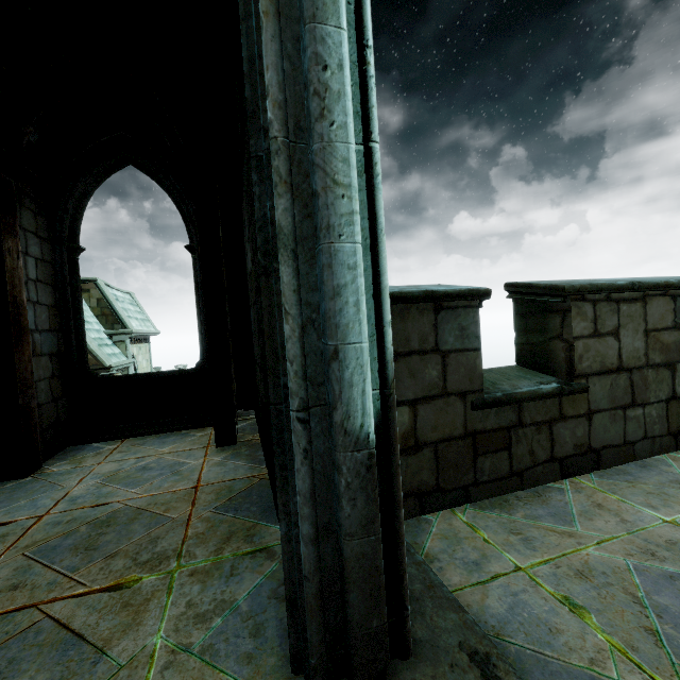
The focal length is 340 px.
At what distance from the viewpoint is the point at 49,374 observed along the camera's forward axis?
447 centimetres

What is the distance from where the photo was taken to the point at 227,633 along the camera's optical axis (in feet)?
5.26

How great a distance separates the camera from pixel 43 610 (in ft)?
6.00

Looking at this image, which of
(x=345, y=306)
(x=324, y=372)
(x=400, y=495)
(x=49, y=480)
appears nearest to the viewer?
(x=345, y=306)

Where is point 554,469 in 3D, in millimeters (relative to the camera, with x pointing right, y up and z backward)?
(1778, -1072, -2824)

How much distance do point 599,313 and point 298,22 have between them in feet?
10.1

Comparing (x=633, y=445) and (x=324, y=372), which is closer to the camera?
(x=324, y=372)

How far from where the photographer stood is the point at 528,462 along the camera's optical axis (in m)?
2.74

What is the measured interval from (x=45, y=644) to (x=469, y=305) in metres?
3.08

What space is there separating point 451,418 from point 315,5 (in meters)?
2.37

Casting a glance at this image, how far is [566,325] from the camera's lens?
9.47ft

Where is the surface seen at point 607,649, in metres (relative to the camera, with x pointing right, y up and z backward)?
(1.10, -1.28, -1.40)

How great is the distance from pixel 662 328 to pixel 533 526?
239 centimetres

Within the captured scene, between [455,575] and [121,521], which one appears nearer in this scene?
[455,575]

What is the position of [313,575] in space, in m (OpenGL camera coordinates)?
(-0.10, -0.86, -1.25)

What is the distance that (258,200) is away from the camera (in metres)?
1.32

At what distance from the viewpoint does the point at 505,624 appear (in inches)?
61.1

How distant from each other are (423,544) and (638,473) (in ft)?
6.97

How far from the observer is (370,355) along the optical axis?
132 cm

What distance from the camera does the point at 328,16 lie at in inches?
45.3

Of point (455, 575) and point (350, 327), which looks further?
point (455, 575)

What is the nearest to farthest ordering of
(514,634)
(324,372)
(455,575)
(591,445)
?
(324,372) < (514,634) < (455,575) < (591,445)

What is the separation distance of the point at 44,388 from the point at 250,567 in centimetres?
402
